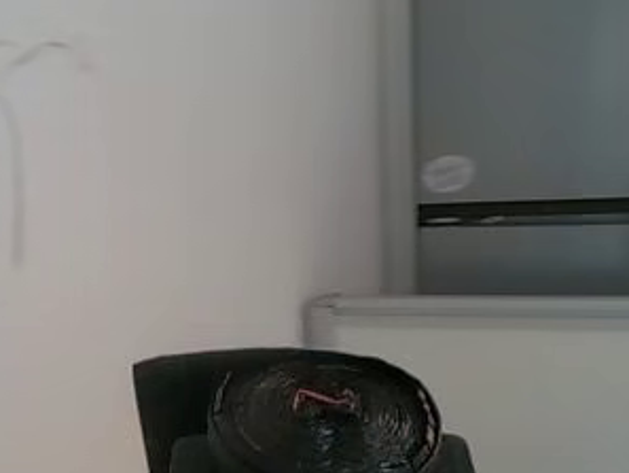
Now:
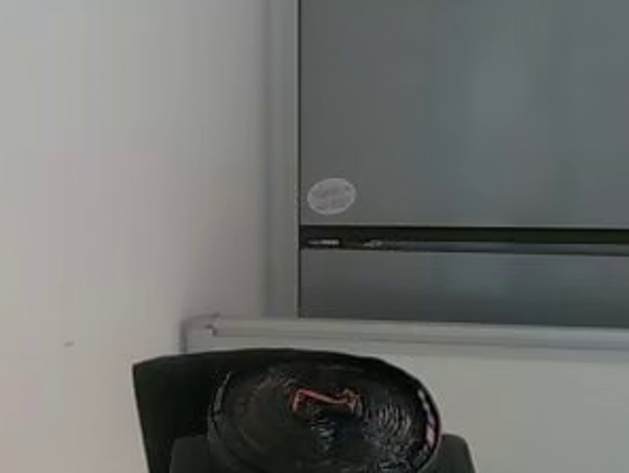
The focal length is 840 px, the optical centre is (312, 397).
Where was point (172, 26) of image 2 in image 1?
[290, 15]
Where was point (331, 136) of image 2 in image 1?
[448, 114]
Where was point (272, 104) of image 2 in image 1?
[388, 85]
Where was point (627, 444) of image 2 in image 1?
out of view
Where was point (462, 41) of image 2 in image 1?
[582, 8]
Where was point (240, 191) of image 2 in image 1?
[358, 173]
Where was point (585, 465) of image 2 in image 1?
out of view
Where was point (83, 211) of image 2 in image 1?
[210, 198]
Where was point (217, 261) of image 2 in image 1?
[336, 243]
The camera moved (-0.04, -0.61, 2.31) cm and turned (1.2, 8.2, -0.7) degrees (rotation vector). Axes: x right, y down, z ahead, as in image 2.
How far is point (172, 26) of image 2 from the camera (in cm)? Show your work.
Match in image 1: (290, 15)
Lens distortion: small
Without the rotation = (290, 15) rotated by (-1.2, -8.2, 0.7) degrees = (174, 30)
Disparity in y = 30 − 26 = 4 px, too small to triangulate
Depth by eye ≈ 84.0 cm
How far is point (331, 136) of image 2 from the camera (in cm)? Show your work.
Match in image 1: (448, 114)
Lens distortion: small
Without the rotation = (448, 114) rotated by (-1.2, -8.2, 0.7) degrees = (329, 138)
Disparity in x = 329 − 331 = -2 px, too small to triangulate
Depth by eye ≈ 118.2 cm
